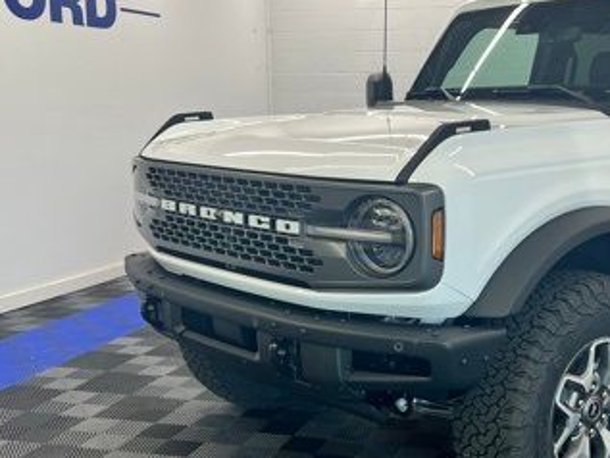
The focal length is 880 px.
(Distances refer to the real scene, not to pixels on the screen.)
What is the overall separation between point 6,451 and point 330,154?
1.96 meters

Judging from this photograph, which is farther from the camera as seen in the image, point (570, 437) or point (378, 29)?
point (378, 29)

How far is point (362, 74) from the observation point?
30.5 feet

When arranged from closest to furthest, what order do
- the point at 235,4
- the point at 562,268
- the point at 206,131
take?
the point at 562,268, the point at 206,131, the point at 235,4

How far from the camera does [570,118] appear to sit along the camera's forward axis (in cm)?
259

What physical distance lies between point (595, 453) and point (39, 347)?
346 cm

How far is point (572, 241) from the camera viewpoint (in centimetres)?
234

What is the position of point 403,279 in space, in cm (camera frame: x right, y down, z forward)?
(25, 13, 218)

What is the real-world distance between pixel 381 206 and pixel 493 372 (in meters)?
0.56

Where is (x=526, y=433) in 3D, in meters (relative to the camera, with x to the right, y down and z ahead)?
(0.60, 0.56, 2.31)

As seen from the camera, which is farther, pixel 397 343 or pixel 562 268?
pixel 562 268

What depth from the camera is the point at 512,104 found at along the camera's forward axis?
10.3 ft

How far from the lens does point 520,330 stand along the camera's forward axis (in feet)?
7.76

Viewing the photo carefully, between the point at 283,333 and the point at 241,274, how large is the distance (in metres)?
0.34

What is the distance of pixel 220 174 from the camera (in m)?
2.70

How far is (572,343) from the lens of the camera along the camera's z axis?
240 centimetres

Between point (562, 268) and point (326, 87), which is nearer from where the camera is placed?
point (562, 268)

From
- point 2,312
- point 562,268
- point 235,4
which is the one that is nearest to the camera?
point 562,268

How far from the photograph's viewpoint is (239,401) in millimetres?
3718

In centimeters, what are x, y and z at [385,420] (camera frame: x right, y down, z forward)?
(23, 54, 247)

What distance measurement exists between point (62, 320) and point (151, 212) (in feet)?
9.50

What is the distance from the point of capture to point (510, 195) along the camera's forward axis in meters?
2.28

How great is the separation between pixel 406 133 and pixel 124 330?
3431 mm
